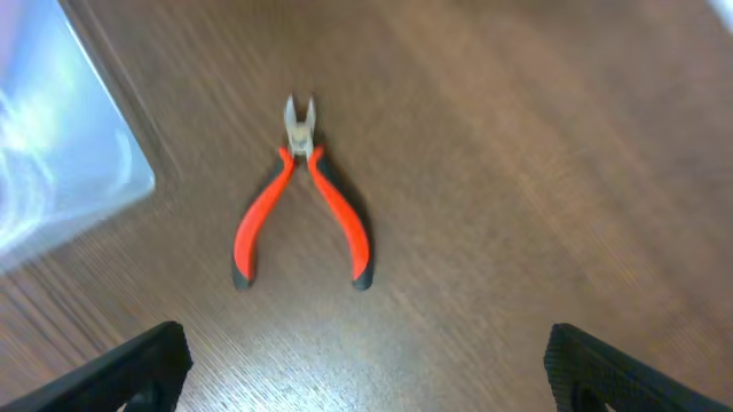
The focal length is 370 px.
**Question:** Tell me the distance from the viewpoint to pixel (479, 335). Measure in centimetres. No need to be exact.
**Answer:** ~22 cm

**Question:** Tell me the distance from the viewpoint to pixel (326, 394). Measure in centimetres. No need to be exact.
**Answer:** ~23 cm

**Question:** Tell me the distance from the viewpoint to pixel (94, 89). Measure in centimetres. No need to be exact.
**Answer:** ~21 cm

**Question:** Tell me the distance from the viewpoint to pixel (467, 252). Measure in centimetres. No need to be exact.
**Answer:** ~22 cm

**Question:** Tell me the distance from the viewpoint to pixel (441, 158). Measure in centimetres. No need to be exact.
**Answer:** ~21 cm

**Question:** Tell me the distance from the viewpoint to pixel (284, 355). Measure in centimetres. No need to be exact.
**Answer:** ~22 cm

